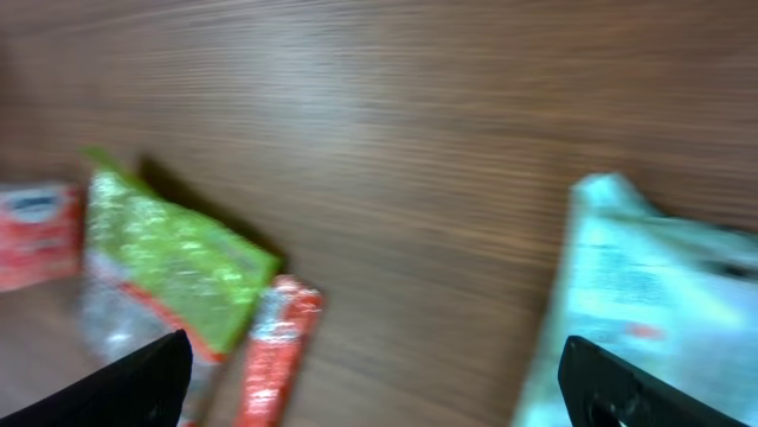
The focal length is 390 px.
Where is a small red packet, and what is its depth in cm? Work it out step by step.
Pixel: (40, 212)
Edges: (40, 184), (40, 281)
Apparent size = 281 - 184 = 97 px
True size ~ 7.3 cm
Distance from the camera = focal length * true size / apparent size = 390 * 7.3 / 97 = 29.4 cm
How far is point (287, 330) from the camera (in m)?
0.217
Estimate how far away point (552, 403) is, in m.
0.162
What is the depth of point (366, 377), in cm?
20.8
